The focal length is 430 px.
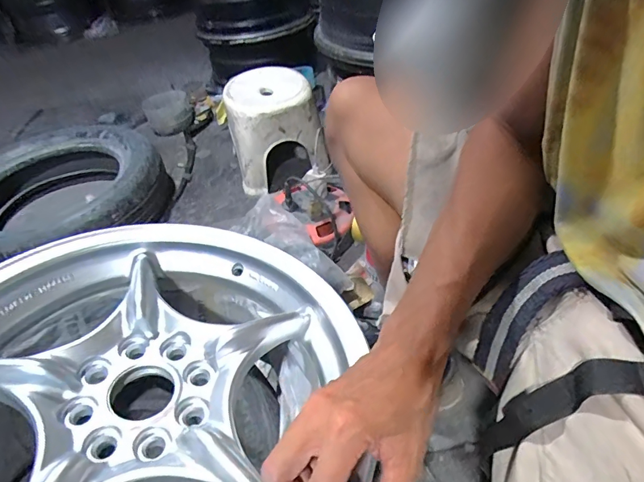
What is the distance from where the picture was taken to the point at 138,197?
1.011 m

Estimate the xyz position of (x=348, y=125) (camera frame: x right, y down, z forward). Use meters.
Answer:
(0.033, -0.145, 0.533)

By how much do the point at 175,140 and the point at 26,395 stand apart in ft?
3.555

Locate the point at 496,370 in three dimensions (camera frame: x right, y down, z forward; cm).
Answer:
(16.1, 11.9, 39.3)

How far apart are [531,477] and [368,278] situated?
581 millimetres

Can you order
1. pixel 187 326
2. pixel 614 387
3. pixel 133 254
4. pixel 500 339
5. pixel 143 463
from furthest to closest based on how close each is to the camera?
1. pixel 133 254
2. pixel 187 326
3. pixel 500 339
4. pixel 143 463
5. pixel 614 387

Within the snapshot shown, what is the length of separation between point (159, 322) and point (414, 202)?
1.015 feet

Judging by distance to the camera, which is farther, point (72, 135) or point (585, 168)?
point (72, 135)

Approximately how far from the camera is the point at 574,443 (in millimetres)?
288

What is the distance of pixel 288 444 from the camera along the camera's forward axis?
0.283 m

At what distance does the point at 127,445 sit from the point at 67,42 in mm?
2082

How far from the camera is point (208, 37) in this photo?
131.9 cm

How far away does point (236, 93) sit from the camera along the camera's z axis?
1.094 m

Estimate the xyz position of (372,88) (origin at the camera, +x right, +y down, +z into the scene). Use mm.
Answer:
(63, -189, 529)

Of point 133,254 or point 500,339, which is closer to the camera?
point 500,339

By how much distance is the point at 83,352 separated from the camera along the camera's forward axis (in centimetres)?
39.9

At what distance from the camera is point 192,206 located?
1.136m

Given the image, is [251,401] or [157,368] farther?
[251,401]

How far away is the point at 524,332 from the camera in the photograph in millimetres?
349

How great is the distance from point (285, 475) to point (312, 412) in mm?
42

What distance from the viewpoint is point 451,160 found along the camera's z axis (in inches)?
19.16

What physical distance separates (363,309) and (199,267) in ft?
1.294

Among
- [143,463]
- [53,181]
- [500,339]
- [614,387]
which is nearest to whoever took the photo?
[614,387]
